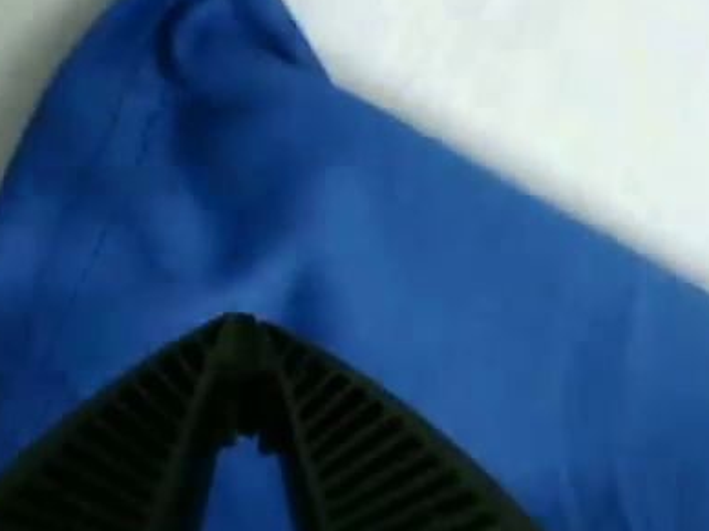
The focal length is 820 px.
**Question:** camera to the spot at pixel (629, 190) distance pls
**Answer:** 17.5 cm

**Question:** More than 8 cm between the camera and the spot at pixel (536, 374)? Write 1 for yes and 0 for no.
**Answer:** 1

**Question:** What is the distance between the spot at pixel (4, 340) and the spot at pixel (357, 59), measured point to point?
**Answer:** 8.9 cm

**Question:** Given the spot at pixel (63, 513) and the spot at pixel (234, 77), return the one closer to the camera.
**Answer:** the spot at pixel (63, 513)

